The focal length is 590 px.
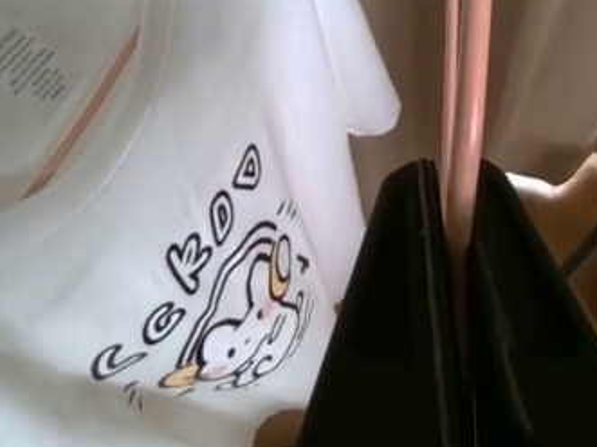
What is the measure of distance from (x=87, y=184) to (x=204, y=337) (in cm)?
17.7

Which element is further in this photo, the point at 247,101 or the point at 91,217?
the point at 247,101

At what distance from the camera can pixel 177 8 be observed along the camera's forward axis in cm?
28.3

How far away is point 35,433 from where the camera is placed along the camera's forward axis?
291 millimetres

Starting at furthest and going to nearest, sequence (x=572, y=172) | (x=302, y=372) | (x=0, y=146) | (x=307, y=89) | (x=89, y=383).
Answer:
(x=572, y=172), (x=302, y=372), (x=307, y=89), (x=89, y=383), (x=0, y=146)

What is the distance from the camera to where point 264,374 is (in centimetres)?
54.0

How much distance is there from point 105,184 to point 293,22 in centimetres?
16.4

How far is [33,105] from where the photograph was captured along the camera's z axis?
0.240 metres

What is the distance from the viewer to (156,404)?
401 mm

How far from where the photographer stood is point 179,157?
324 millimetres

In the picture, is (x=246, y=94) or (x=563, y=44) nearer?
(x=246, y=94)

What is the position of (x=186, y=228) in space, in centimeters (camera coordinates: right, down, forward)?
(-6.1, 0.2, 35.2)

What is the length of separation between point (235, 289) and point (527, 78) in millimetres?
610

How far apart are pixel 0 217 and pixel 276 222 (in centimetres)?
23.7

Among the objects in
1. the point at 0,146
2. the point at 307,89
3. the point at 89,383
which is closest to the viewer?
the point at 0,146

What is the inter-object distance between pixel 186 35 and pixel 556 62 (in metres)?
0.664

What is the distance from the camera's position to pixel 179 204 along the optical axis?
339 millimetres

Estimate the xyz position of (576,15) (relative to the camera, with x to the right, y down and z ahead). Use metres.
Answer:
(0.347, -0.262, 0.688)

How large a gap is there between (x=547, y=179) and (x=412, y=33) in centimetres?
64.1

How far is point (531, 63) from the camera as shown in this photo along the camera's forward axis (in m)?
0.791

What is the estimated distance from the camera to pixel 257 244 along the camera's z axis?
1.431 ft

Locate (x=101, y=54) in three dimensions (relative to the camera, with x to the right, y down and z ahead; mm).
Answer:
(-79, -70, 259)

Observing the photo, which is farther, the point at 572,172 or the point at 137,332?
the point at 572,172
